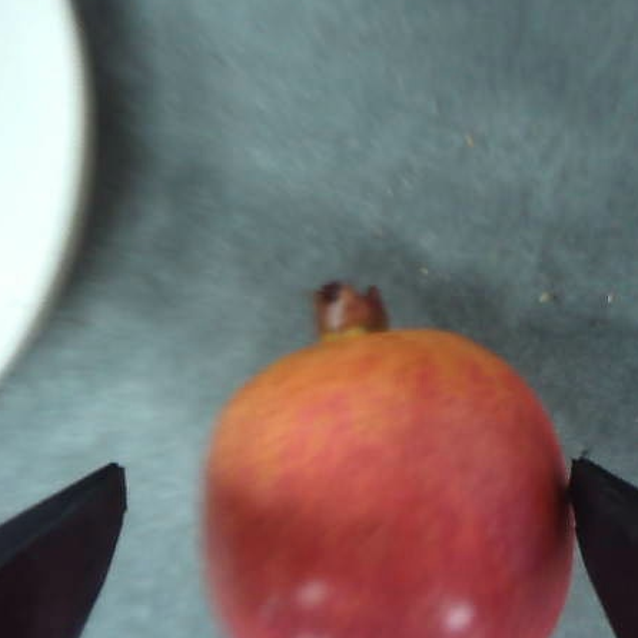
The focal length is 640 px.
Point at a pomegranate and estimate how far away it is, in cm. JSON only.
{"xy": [388, 515], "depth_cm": 10.2}
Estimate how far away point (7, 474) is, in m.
0.197
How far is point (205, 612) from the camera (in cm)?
18.7
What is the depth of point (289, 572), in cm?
10.1
